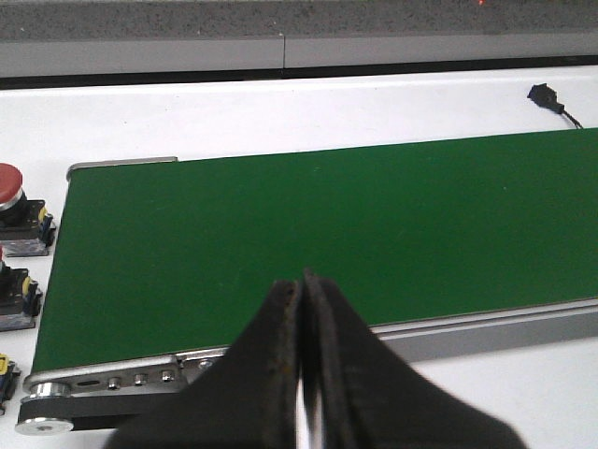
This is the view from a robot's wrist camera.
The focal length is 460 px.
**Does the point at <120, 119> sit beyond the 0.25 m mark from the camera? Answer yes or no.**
Yes.

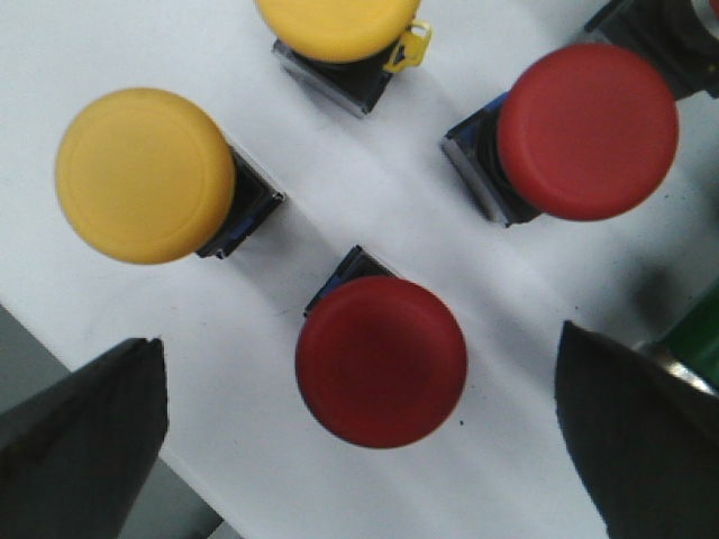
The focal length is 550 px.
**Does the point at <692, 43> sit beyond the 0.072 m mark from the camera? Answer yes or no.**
Yes.

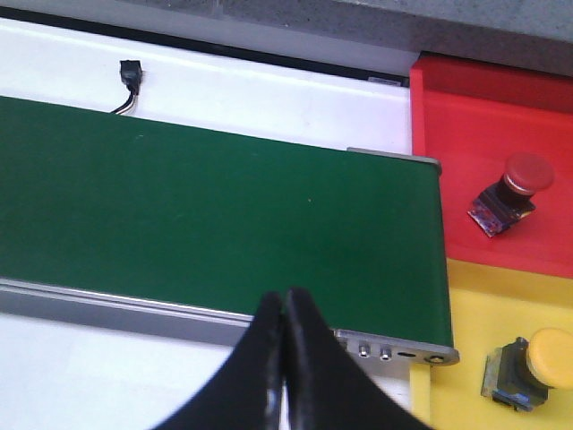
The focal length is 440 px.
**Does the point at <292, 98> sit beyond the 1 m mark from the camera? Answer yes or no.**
No.

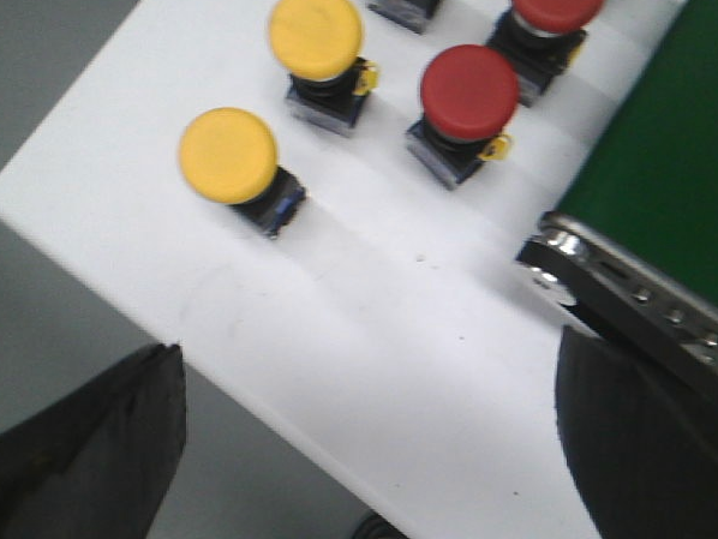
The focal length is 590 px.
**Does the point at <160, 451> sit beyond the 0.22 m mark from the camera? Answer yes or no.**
No.

